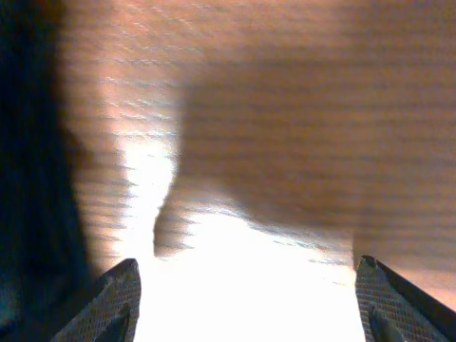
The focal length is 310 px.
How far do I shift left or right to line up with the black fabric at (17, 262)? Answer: 2.8 in left
